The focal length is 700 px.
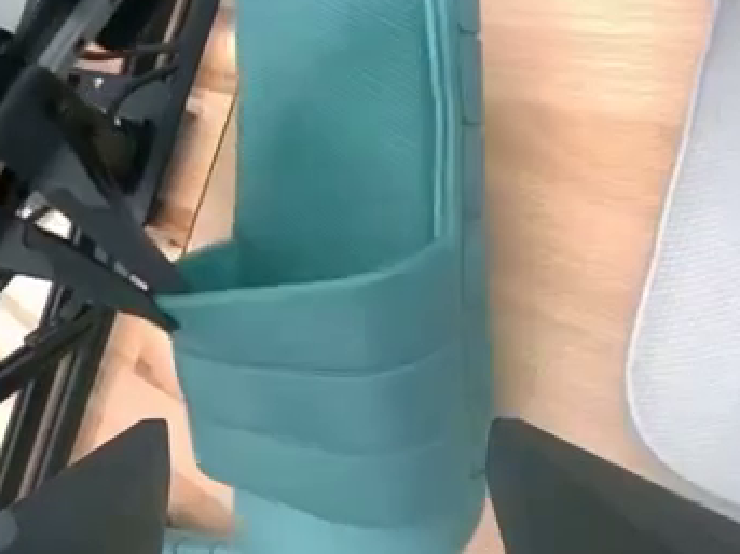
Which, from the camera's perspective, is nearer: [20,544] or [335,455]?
[20,544]

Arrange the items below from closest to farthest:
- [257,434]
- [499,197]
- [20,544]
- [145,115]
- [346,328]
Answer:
1. [20,544]
2. [346,328]
3. [257,434]
4. [499,197]
5. [145,115]

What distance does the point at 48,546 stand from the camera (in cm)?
5.9

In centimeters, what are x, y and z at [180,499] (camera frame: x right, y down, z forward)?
(-14.1, 16.5, 49.4)

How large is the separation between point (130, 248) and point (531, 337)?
0.424ft

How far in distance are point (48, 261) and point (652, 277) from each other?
0.170m

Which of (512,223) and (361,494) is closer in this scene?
(361,494)

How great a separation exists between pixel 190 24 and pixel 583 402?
0.461 meters

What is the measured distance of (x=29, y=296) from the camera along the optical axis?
633 mm

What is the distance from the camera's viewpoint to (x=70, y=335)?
1.764 feet

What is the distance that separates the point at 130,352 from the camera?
549mm

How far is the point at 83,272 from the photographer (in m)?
0.203

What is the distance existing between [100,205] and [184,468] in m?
0.340

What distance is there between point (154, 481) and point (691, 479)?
136 millimetres

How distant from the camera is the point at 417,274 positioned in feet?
0.603

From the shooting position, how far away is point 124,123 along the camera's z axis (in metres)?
0.553

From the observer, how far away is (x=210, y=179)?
528 mm

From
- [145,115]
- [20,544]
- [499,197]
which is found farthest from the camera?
[145,115]

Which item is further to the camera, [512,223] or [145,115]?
[145,115]

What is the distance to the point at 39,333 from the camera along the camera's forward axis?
52.6cm

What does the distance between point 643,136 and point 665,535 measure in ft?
0.573

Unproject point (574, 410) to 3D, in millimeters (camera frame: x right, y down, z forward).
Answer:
(61, 41, 220)

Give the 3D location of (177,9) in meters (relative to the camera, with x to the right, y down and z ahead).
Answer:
(-0.158, -0.218, 0.565)
